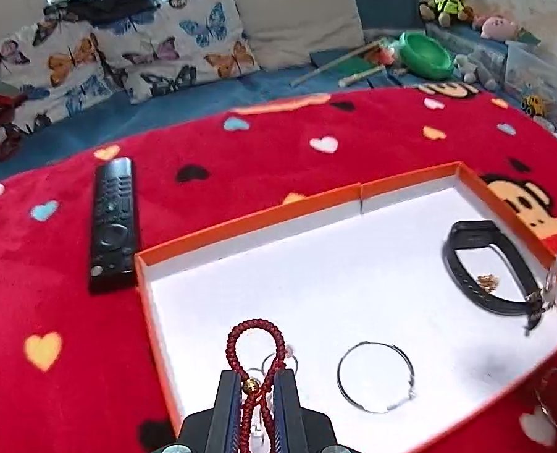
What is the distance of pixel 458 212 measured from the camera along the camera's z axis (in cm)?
32.4

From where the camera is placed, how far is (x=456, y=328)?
0.237 m

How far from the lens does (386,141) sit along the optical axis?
1.380 ft

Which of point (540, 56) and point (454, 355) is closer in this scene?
point (454, 355)

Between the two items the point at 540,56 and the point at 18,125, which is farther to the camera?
the point at 540,56

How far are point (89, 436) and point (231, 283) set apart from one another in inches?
5.67

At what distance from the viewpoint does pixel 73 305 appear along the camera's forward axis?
0.253 metres

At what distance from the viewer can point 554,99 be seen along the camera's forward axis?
124.6cm

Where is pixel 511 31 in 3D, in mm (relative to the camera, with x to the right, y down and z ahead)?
(1140, -1003, 1436)

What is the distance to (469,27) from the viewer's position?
166.9 centimetres

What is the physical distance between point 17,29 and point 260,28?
3.583 ft

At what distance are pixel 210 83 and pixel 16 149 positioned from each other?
0.782 meters

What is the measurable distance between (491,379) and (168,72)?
146.2 centimetres

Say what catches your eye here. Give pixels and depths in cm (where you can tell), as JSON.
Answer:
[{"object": "black wristband", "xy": [485, 279], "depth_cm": 26.7}, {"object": "thin silver hoop", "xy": [375, 377]}, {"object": "red monkey-print blanket", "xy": [13, 297], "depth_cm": 25.6}, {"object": "red beaded bracelet", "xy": [254, 347]}, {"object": "black remote control", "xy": [115, 226], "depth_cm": 29.2}, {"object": "orange-rimmed tray", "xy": [161, 347]}]

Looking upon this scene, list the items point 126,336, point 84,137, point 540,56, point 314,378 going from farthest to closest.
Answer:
point 540,56 → point 84,137 → point 126,336 → point 314,378

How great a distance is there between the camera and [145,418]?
0.643 ft

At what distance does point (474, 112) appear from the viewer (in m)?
0.508

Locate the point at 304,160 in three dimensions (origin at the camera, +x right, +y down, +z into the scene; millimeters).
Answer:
(26, -68, 385)
